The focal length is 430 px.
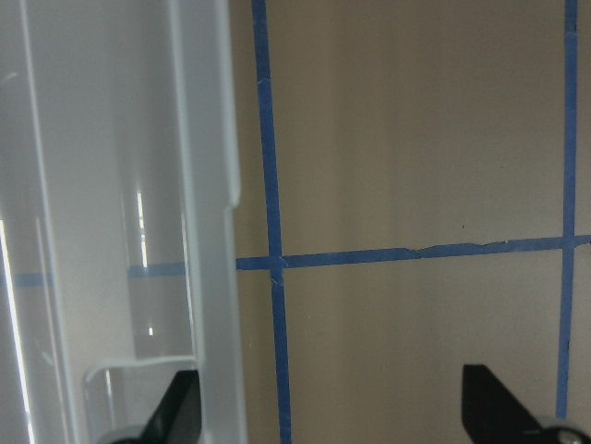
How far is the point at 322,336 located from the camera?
0.346 metres

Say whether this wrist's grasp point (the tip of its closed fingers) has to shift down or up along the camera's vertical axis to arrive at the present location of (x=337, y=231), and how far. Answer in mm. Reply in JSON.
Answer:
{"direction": "up", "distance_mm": 50}

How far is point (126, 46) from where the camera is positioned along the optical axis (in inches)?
11.96

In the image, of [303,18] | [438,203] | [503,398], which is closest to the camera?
[503,398]

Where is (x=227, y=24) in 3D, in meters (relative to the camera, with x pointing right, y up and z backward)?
(-0.050, 0.141, -0.306)

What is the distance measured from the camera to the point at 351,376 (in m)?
0.352

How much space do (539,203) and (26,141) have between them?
1.288 ft

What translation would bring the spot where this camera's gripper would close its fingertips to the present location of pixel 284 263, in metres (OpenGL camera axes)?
(-0.022, 0.026, -0.175)

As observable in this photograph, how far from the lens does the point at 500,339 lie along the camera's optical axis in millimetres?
357

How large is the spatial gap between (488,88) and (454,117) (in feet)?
0.108

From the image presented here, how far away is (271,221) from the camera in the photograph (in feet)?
1.080

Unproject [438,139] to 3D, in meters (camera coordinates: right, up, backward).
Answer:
(0.108, 0.063, -0.329)

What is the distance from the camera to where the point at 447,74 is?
323mm

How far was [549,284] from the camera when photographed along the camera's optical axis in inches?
13.91

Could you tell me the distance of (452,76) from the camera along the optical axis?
323mm

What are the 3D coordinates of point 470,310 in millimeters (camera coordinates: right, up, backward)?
(142, -72, -352)

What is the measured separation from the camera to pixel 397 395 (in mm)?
358

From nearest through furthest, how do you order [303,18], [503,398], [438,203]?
[503,398] < [303,18] < [438,203]

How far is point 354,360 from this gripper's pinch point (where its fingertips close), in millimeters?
201

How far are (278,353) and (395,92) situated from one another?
0.729 feet

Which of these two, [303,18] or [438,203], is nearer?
[303,18]

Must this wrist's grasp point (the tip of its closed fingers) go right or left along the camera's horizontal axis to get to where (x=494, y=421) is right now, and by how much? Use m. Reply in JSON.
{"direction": "right", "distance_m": 0.044}

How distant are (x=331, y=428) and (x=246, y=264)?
15.8 centimetres

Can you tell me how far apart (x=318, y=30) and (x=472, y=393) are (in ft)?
0.864

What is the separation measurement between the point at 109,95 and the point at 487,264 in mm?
316

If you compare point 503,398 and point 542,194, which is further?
point 542,194

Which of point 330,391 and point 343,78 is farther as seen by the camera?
point 330,391
